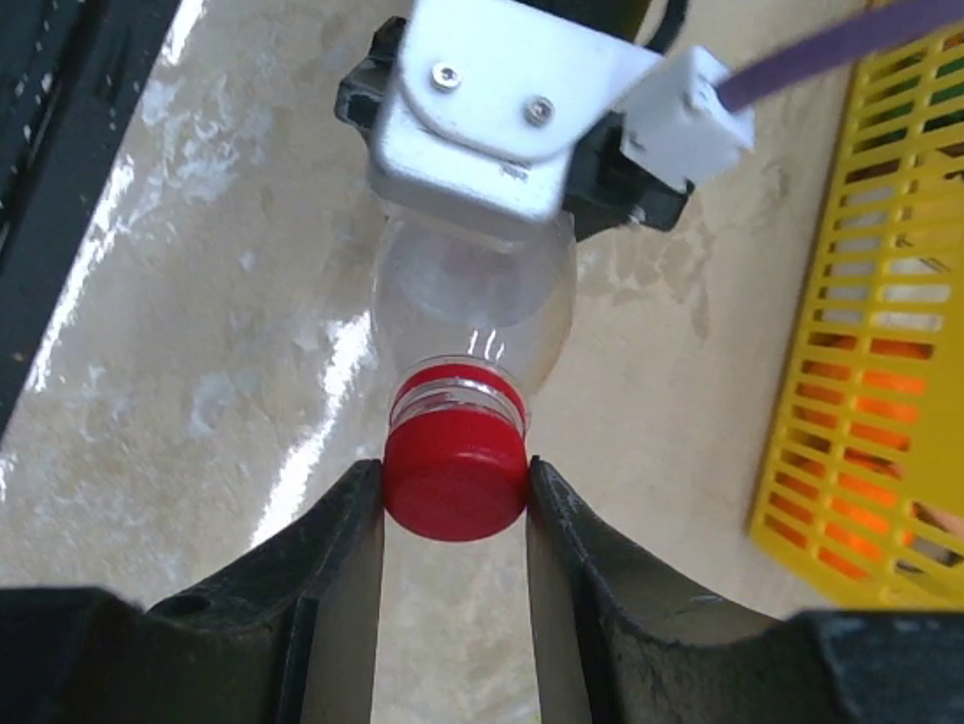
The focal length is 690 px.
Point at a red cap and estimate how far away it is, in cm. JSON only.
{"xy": [457, 470], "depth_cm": 13.6}
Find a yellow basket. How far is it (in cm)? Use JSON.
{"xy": [882, 496], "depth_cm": 35.7}
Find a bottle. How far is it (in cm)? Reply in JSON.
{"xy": [473, 308], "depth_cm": 17.6}
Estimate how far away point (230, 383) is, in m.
0.35
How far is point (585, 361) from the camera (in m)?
0.41
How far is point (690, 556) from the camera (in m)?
0.45
